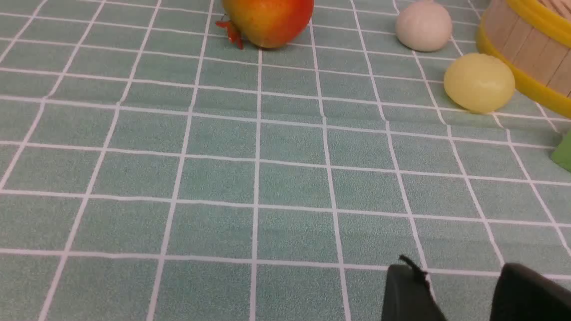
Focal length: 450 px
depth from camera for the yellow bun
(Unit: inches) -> 13.5
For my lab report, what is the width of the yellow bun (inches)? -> 2.1
